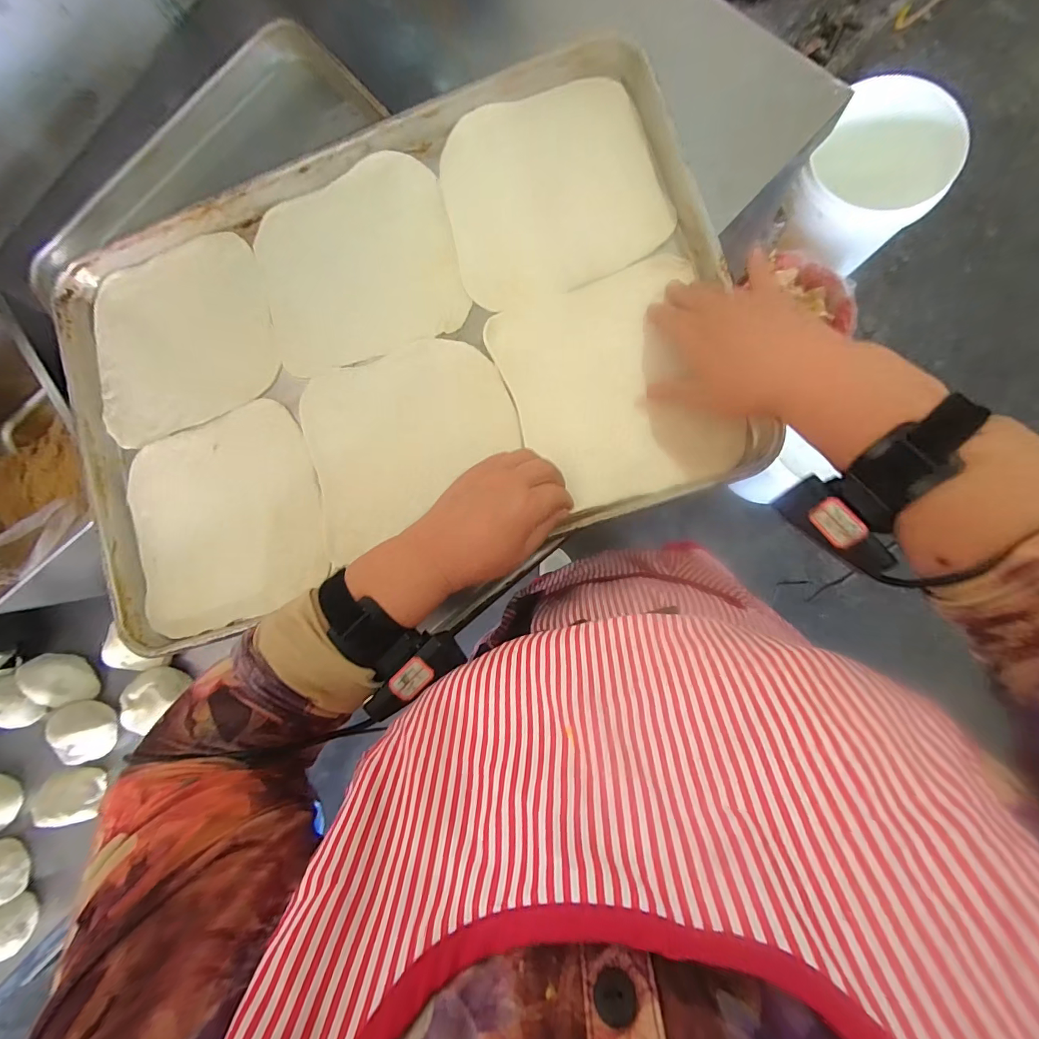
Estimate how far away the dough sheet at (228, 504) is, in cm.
42.5
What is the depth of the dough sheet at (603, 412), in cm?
37.7
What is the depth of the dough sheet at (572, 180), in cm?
40.4
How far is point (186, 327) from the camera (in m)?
0.421
